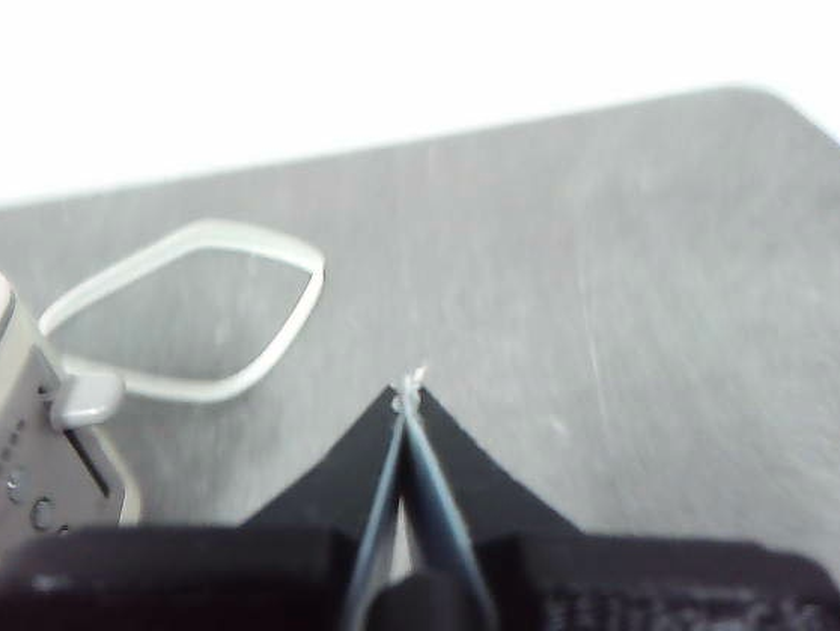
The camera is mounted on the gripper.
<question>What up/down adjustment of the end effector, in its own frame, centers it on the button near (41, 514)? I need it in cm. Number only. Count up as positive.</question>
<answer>-12.6</answer>
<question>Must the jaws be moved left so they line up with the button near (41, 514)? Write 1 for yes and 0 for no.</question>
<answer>1</answer>
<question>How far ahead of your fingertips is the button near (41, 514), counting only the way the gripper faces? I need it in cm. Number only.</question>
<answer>11.2</answer>
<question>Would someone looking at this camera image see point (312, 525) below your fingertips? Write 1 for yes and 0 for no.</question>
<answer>1</answer>
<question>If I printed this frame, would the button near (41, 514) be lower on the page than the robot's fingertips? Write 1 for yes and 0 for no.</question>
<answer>1</answer>
